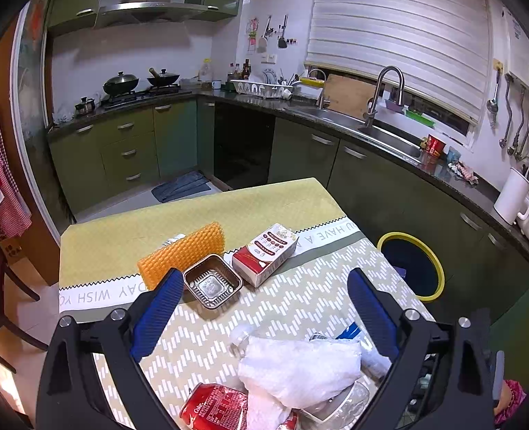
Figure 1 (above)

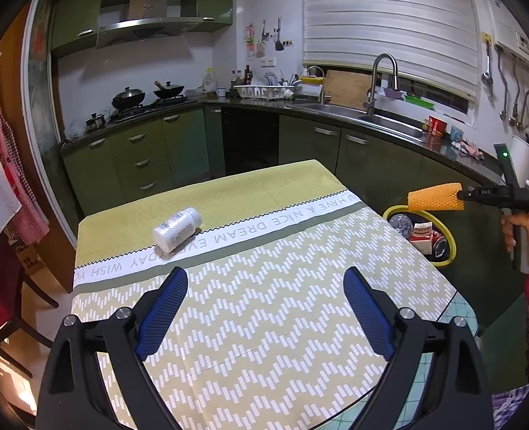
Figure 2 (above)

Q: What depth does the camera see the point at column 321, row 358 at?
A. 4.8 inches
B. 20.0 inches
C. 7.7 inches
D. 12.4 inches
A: C.
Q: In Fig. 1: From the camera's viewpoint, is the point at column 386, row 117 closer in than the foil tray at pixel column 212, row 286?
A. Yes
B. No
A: B.
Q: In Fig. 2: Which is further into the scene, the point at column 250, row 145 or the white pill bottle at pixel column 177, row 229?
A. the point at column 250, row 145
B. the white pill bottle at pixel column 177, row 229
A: A.
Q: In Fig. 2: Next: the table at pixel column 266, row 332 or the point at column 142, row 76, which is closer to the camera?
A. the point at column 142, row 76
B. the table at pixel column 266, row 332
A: B.
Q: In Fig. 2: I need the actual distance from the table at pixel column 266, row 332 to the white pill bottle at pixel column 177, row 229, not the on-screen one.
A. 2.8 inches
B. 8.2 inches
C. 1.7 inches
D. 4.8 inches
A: B.
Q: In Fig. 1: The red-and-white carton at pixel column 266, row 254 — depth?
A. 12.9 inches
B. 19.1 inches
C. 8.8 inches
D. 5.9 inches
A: A.
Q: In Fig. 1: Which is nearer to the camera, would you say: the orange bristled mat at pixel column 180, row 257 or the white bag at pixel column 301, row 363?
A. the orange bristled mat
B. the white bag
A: B.
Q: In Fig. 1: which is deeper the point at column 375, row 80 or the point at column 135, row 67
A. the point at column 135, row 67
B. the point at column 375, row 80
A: A.
